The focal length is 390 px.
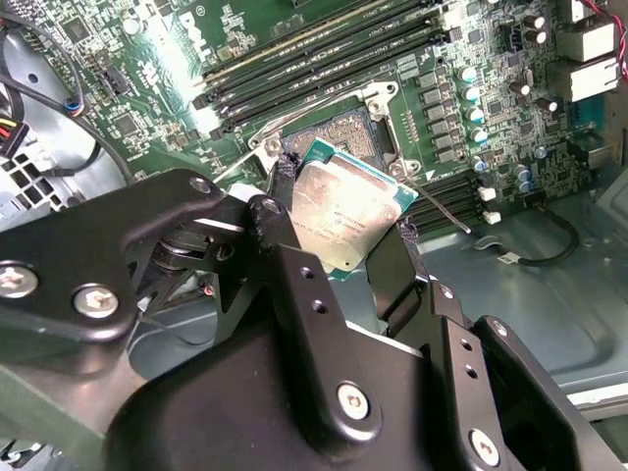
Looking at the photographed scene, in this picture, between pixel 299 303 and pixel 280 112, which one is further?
pixel 280 112

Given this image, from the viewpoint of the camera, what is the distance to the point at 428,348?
0.318ft

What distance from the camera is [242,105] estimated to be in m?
0.245

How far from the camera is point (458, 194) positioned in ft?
0.904

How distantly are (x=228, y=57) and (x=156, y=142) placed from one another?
77mm

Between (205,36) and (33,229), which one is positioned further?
(205,36)

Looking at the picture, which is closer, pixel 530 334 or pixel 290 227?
pixel 290 227

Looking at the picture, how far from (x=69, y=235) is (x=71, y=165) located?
0.257 metres

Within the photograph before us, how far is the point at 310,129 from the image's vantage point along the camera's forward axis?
0.253 m

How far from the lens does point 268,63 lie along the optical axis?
23.2 centimetres

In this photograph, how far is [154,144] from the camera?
26.4 cm

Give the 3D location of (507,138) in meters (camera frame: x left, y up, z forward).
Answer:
(-0.129, 0.063, 0.256)

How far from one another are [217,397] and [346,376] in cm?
2.2

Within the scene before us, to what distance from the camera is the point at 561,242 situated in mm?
246

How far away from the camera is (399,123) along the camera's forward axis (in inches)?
9.91

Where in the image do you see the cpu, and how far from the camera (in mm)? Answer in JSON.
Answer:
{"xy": [336, 208], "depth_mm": 150}

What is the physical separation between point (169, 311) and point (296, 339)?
1.060 feet

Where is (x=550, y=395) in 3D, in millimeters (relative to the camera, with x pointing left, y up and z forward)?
(-55, -37, 88)
